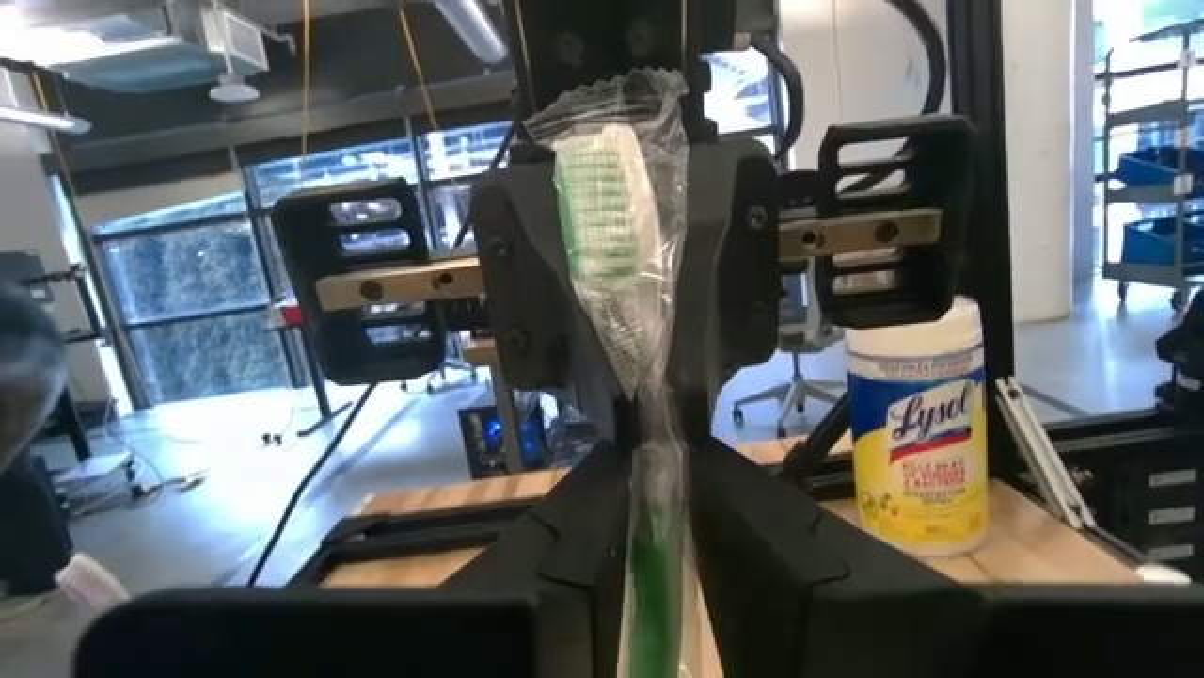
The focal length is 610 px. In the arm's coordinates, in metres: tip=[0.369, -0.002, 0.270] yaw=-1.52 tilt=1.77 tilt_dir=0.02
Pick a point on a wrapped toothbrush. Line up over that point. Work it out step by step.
Wrapped toothbrush: pixel (631, 375)
Going straight down, the gripper lands at: (662, 451)
Error right in the picture ≈ -0.003 m
Error up in the picture ≈ -0.005 m, after correcting for the viewing angle (in raw pixels, the point is above the landing spot)
Picture right, in the arm's axes = (cos(yaw), sin(yaw)) = (cos(-1.52), sin(-1.52)) = (0.051, -0.999)
Picture up, in the arm's axes = (-sin(yaw), cos(yaw)) = (0.999, 0.051)
Move = error right × picture right + error up × picture up = -0.003 × (0.051, -0.999) + (-0.005) × (0.999, 0.051) = (-0.005, 0.003) m
New position = tip + move = (0.369, -0.002) + (-0.005, 0.003) = (0.364, 0.001) m
Length of the move = √((-0.005)² + 0.003²) = 0.006 m
Lined up to begin with (within 0.02 m)? 0.006 < 0.02, so yes
